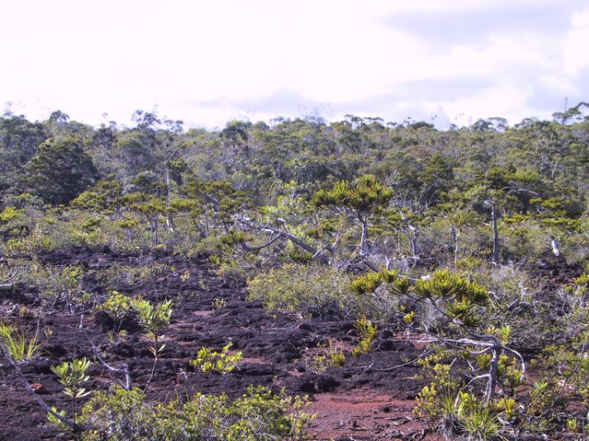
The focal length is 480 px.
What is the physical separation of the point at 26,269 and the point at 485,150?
1113 inches

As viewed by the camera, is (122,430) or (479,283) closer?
(122,430)

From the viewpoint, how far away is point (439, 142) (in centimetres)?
3551

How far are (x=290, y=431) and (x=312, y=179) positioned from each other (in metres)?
22.7

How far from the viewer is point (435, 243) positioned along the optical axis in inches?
533

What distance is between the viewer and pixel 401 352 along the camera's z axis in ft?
19.1

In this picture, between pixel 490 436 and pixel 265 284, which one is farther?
pixel 265 284

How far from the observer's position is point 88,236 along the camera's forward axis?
14939 mm

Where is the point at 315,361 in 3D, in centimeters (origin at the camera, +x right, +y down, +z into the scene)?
(24, 158, 542)

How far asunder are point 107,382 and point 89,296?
13.1ft

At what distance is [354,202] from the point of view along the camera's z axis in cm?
587

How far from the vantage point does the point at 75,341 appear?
5923 mm

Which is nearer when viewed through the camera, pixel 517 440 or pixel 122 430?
pixel 122 430

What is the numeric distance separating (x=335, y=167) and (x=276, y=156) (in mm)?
4237

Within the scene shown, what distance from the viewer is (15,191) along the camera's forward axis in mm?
23518

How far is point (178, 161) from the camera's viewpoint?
85.7 ft

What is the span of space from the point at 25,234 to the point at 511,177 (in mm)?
14706

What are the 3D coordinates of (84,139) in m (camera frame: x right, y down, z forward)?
(-14.84, -5.73, 34.17)

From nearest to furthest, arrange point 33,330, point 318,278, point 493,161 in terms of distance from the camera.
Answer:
point 33,330 < point 318,278 < point 493,161

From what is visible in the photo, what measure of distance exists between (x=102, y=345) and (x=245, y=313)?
257 centimetres

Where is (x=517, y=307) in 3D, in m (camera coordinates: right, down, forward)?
(2.92, 1.13, 6.33)

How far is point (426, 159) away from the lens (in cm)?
2677

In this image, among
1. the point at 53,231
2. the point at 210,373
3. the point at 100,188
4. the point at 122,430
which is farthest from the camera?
the point at 100,188
